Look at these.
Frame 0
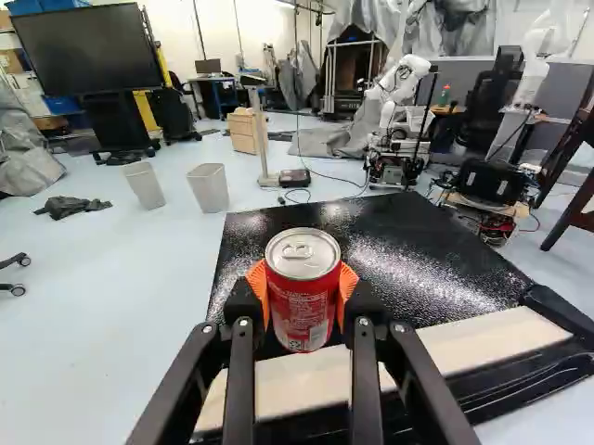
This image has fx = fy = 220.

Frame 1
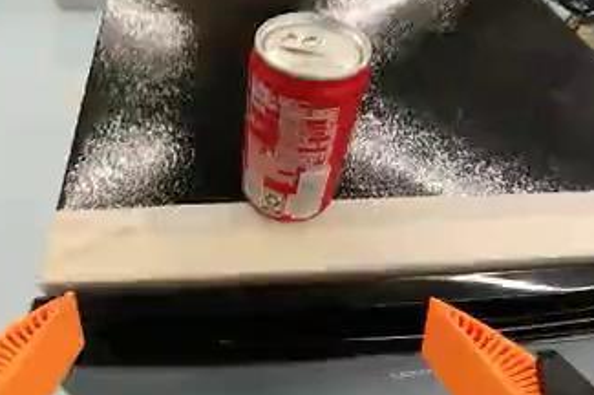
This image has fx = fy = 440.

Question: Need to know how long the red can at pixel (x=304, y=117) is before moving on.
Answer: 113 mm.

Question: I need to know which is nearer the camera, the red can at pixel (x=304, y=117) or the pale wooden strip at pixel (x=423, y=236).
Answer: The red can.

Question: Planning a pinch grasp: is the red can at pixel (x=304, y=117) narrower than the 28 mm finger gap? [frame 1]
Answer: No.

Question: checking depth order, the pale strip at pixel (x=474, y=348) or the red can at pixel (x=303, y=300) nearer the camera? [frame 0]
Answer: The red can.

